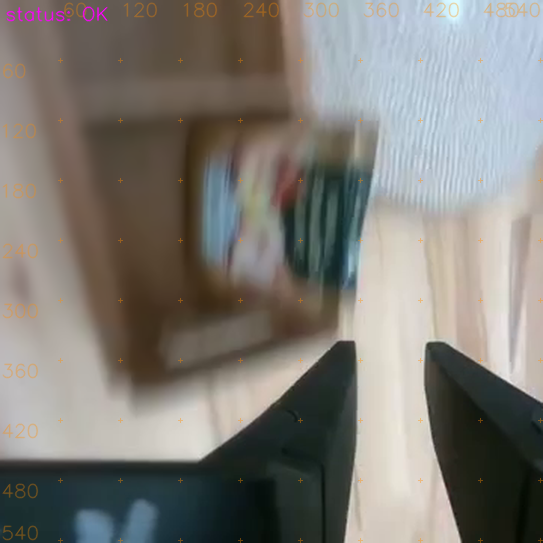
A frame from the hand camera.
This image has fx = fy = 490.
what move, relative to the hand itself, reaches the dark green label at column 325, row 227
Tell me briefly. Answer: The move is 0.017 m to the left, 0.015 m up and 0.055 m forward.
